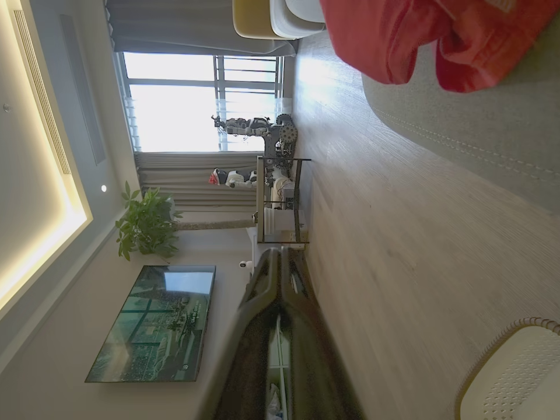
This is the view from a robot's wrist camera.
> which one closer to camera, pixel <212, 291> or pixel <209, 179>?
Pixel <212, 291> is nearer the lens.
> Give me the depth of pixel <203, 173>.
I'd estimate 3.89 m.
> dist pixel <209, 179> to pixel <66, 273>?
My estimate is 1.84 m.
> I need to know: is pixel <224, 213> nearer the camera than pixel <66, 273> is?
no
> Measure pixel <203, 173> to pixel <197, 275>, straight line.
Around 1.57 m.
> Pixel <65, 230> to pixel <224, 213>, how far?
About 1.72 m, straight-line.
> Tell me the distance from the viewpoint to pixel <197, 275>.
That's 2.83 m.
